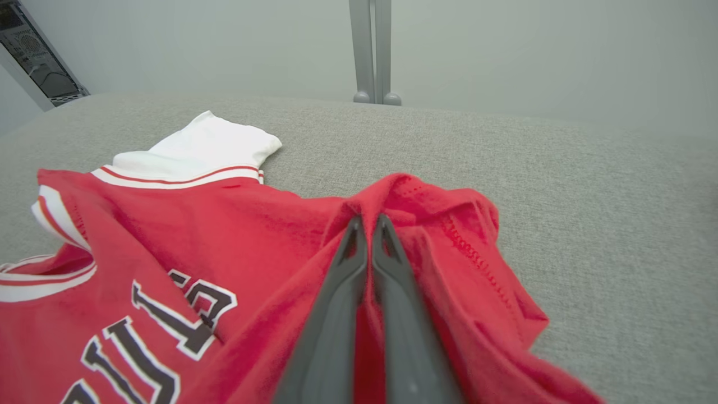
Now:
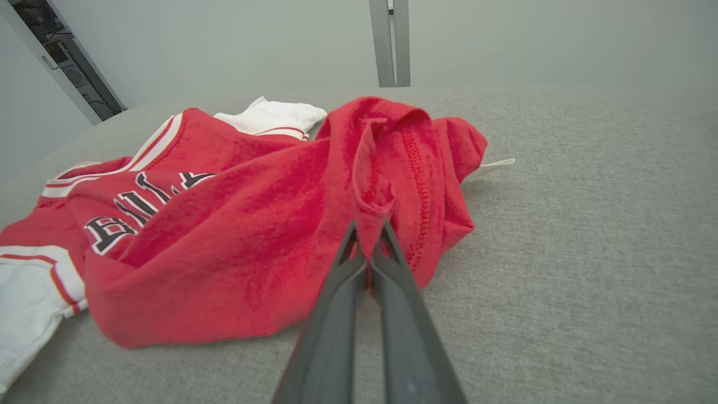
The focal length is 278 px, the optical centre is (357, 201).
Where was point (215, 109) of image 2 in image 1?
[157, 118]
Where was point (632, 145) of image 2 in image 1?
[614, 222]
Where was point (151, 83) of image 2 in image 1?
[109, 63]
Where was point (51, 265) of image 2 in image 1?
out of view
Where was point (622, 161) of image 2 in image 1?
[601, 247]
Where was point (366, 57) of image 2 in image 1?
[344, 57]
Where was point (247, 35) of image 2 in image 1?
[214, 20]
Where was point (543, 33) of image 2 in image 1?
[532, 50]
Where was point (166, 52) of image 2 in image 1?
[126, 31]
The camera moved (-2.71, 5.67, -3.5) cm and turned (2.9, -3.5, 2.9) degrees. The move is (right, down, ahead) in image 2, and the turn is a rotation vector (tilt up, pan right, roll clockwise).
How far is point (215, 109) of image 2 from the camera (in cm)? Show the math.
Match in image 1: (157, 118)
Lens distortion: small
With the camera's turn undone = (157, 118) rotated by (-2.9, 3.5, -2.9) degrees = (181, 145)
Parallax in y = 145 − 109 = 36 px
Pixels from centre = 145 − 201 = -56 px
Depth = (focal length × move down − pixels from centre × move ahead) ÷ parallax = (278 × 5.67 − (-56) × (-3.5)) ÷ 36 = (1576.26 − 196) ÷ 36 = 1380.26 ÷ 36 = 38.3 cm
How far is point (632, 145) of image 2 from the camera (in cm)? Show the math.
Match in image 1: (614, 222)
Lens distortion: too large to triangulate
Depth by eye ≈ 20.1 cm
